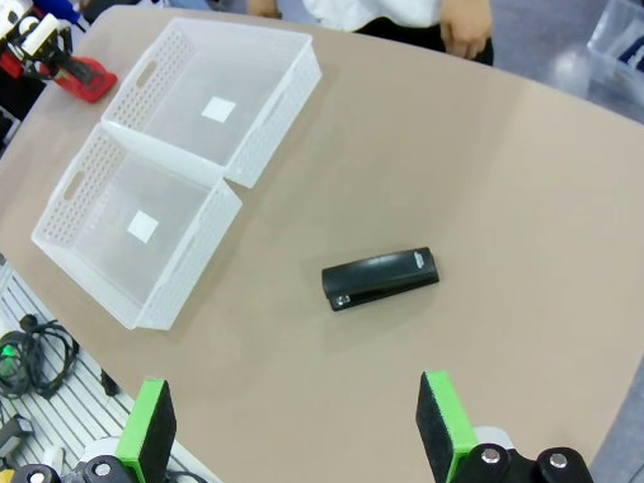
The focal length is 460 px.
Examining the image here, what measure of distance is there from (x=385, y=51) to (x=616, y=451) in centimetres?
122.6

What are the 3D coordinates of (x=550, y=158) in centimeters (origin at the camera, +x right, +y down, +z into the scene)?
(26.0, -9.5, 47.6)

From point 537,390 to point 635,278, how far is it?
0.16m

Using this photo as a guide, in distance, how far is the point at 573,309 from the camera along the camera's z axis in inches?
16.39

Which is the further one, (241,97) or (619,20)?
(619,20)

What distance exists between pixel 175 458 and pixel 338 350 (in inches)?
14.42

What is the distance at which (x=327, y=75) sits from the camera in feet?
2.03

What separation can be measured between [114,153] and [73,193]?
94mm

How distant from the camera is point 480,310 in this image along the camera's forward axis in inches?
17.68

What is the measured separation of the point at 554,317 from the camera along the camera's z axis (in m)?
0.42

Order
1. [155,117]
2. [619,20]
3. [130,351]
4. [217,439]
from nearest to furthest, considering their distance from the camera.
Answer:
[217,439] → [130,351] → [155,117] → [619,20]

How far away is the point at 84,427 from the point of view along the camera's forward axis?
0.71m

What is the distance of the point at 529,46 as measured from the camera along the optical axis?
1568mm

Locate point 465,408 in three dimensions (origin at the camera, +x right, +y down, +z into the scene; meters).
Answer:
(0.143, 0.162, 0.420)

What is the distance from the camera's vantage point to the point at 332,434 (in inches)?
17.80

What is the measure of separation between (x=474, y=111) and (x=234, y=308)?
37.5cm

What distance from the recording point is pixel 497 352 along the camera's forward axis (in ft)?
1.41

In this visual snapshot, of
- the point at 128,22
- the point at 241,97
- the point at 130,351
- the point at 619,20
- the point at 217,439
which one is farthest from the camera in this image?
the point at 619,20

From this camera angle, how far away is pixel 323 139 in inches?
22.99

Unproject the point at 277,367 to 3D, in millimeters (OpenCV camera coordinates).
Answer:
(-48, 140, 497)

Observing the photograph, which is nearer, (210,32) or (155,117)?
(210,32)

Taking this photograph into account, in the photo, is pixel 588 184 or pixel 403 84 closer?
pixel 588 184

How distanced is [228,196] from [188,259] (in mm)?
91
